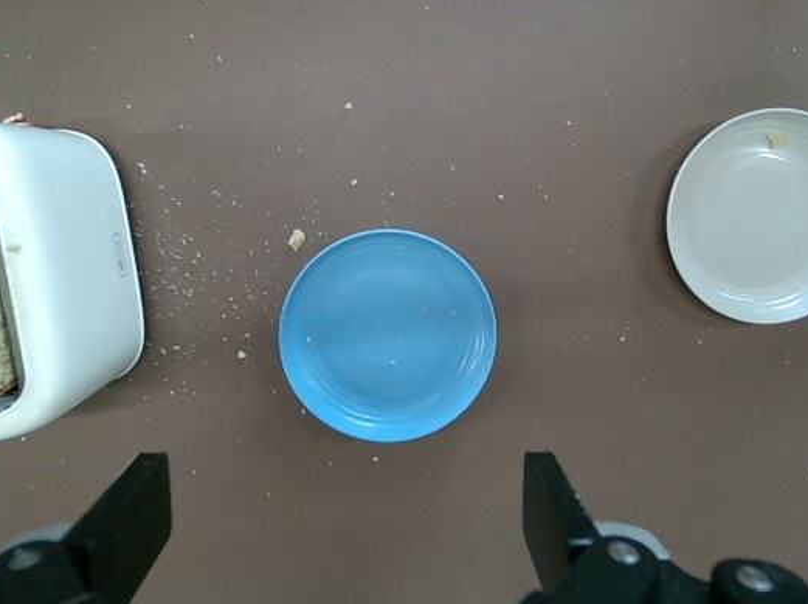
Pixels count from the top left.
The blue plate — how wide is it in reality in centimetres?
19.7 cm
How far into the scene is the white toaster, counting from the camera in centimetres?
41.6 cm
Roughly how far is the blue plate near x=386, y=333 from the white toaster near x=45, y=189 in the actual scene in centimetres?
30.5 cm
